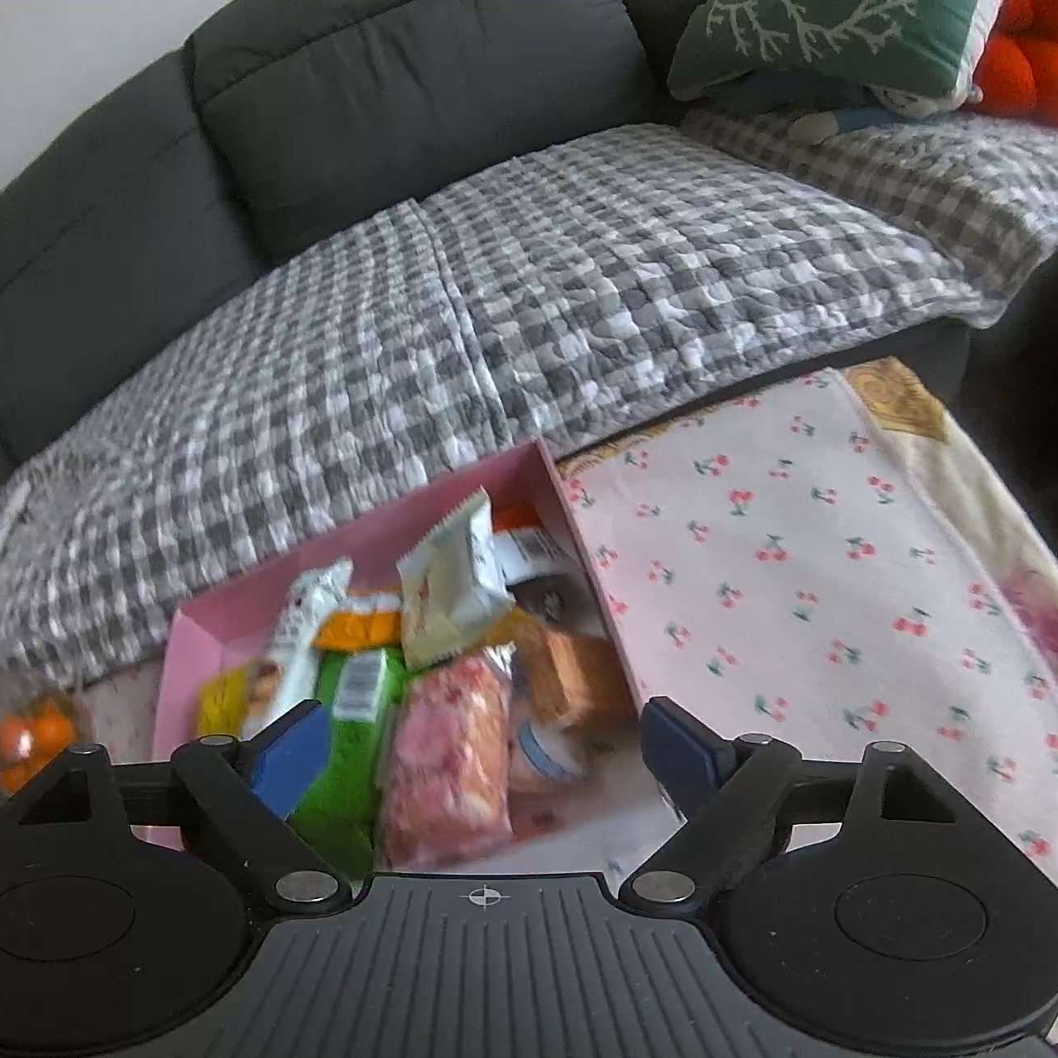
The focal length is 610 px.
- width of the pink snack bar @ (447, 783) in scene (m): 0.04
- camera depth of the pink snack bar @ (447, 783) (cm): 19
